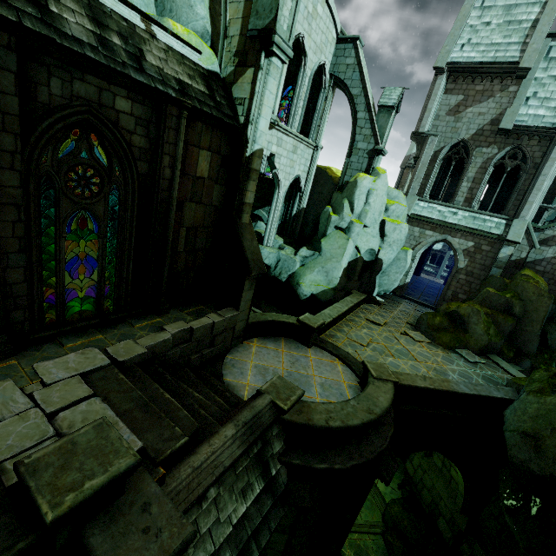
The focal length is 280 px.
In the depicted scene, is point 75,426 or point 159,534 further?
point 75,426

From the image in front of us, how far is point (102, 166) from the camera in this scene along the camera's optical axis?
6070 millimetres

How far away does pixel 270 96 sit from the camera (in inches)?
327

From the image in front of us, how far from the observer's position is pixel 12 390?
4.89m

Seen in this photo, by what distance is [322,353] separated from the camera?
11.5 metres

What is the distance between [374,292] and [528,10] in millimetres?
20150

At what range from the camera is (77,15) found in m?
5.24

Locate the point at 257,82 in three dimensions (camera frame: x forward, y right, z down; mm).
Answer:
(7957, -584, -5582)

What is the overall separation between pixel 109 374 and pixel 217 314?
374 centimetres

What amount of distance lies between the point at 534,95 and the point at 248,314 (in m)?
22.7

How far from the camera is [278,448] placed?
6.58 metres

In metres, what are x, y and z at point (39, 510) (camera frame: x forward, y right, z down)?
(2.78, -2.38, 2.32)

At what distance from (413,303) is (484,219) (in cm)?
741

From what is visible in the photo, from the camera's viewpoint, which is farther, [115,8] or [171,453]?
[115,8]

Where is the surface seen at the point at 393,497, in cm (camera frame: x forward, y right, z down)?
(1437, 599, 1134)

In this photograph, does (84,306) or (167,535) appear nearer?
(167,535)

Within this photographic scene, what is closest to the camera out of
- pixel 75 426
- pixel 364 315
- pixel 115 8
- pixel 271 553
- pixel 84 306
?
pixel 75 426

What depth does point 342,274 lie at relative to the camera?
679 inches

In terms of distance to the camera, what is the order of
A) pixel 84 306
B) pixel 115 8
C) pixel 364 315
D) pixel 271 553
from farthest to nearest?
pixel 364 315 → pixel 84 306 → pixel 271 553 → pixel 115 8

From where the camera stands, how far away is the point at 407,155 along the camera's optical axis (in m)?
43.6

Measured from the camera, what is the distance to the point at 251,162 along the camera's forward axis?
8688 mm

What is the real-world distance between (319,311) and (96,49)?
56.1ft

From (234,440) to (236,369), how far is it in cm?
367
